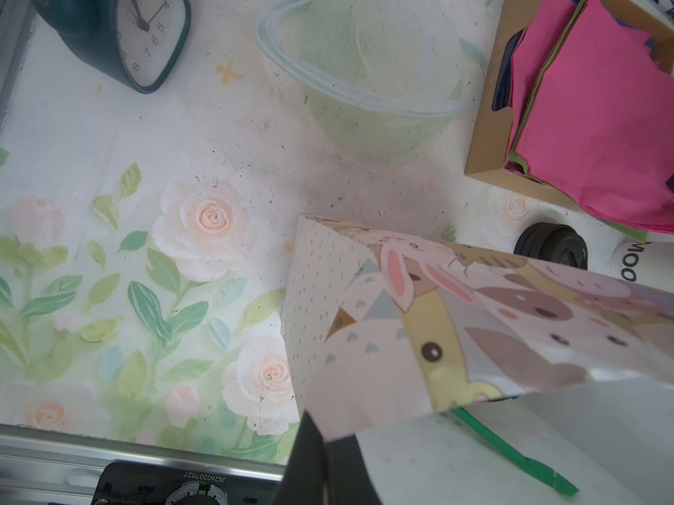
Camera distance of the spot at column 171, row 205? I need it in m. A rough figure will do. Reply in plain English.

As far as I can tell, the spot at column 171, row 205 is 0.27 metres from the camera.

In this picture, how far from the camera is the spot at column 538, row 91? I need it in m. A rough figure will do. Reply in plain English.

The distance from the camera to the spot at column 538, row 91 comes out to 0.31 metres.

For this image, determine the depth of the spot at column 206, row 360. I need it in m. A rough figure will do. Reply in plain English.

Along the camera's viewing axis, the spot at column 206, row 360 is 0.30 metres out.

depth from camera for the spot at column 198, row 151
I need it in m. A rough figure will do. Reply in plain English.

Along the camera's viewing axis, the spot at column 198, row 151 is 0.27 metres out.

